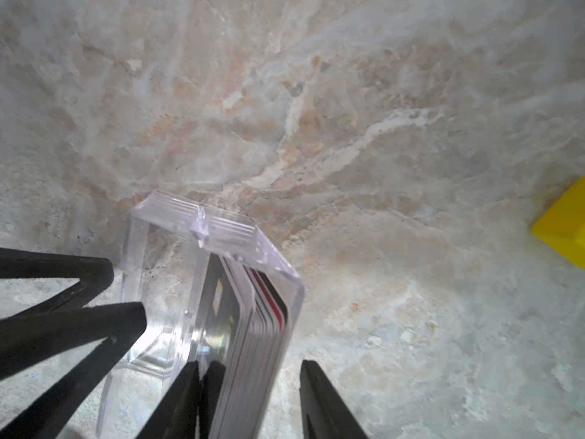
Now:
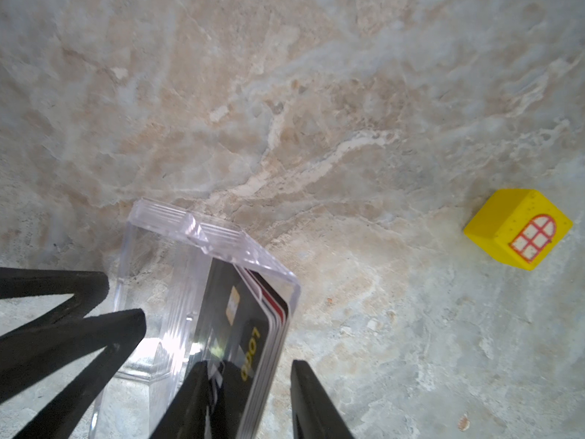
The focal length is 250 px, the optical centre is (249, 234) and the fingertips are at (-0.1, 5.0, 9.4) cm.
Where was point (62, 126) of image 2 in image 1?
[83, 121]
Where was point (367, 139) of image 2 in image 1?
[403, 119]
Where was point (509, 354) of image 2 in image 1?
out of view
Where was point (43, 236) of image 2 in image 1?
[68, 228]
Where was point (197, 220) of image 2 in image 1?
[209, 213]
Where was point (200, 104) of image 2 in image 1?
[213, 91]
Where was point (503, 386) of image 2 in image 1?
out of view
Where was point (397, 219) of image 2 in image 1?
[441, 214]
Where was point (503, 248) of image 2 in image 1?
out of view
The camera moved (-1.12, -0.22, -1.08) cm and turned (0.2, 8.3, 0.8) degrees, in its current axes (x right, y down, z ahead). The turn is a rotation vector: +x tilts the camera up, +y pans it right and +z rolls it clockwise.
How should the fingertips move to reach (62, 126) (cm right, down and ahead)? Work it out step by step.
Same point in image 1: (83, 121)
Lens distortion: small
With the camera's turn undone = (83, 121) rotated by (-0.2, -8.3, -0.8) degrees = (23, 112)
Shift in x = 23 - 62 = -39 px
Pixels from centre = 23 - 249 = -226 px
Depth = (focal length * move right - pixels from centre * move ahead) / shift = (250 * (-1.12) - (-226) * (-1.08)) / (-39) = (-280 - 244.08) / (-39) = -524.08 / (-39) = 13.4 cm
Right of the camera: about -10.0 cm
Down from the camera: about -5.5 cm
Offset = (right, down, depth) - fingertips = (-10.0, -5.5, 13.4) - (-0.1, 5.0, 9.4) = (-9.9, -10.5, 4.0) cm
Would the fingertips close on that exact spot? no
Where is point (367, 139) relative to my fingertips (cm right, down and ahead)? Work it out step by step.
Same point in image 1: (403, 119)
Lens distortion: small
With the camera's turn undone = (403, 119) rotated by (-0.2, -8.3, -0.8) degrees = (355, 127)
Shift in x = 355 - 367 = -12 px
Pixels from centre = 355 - 249 = 106 px
Depth = (focal length * move right - pixels from centre * move ahead) / shift = (250 * (-1.12) - 106 * (-1.08)) / (-12) = (-280 - (-114.48)) / (-12) = -165.52 / (-12) = 13.8 cm
Right of the camera: about 6.6 cm
Down from the camera: about -4.9 cm
Offset = (right, down, depth) - fingertips = (6.6, -4.9, 13.8) - (-0.1, 5.0, 9.4) = (6.7, -9.9, 4.4) cm
Would the fingertips close on that exact spot? no
